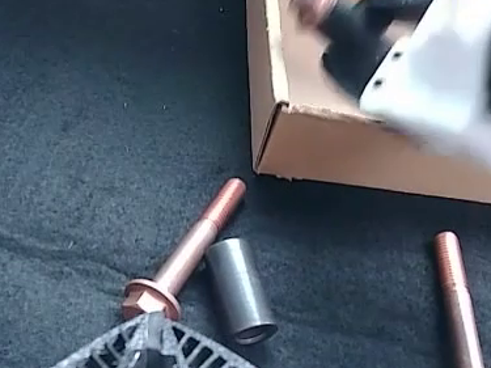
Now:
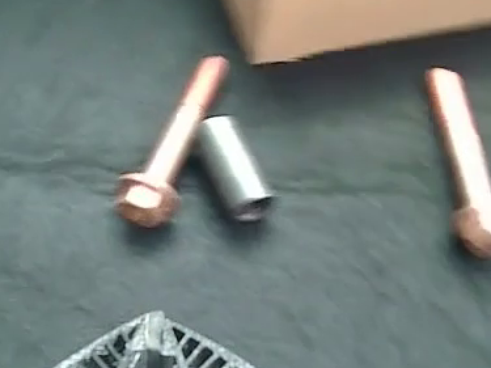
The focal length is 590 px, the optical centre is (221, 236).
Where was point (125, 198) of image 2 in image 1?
[134, 302]
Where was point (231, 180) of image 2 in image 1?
[234, 301]
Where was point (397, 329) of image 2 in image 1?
out of view
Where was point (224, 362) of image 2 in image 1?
on the gripper
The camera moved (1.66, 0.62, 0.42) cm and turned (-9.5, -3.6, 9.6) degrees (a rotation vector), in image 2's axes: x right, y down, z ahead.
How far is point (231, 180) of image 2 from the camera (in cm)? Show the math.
Match in image 1: (234, 301)
Lens distortion: small
With the camera's turn undone = (234, 301) rotated by (9.5, 3.6, -9.6) degrees = (273, 197)
Shift in x = 273 - 231 = 42 px
Pixels from centre = 273 - 221 = 52 px
Depth = (focal length * move right - pixels from centre * move ahead) / shift = (590 * 1.66 - 52 * 0.42) / 42 = (979.4 - 21.84) / 42 = 957.56 / 42 = 22.8 cm
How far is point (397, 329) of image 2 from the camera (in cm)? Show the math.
Match in image 1: out of view, so can't triangulate
Depth ≈ 19.9 cm
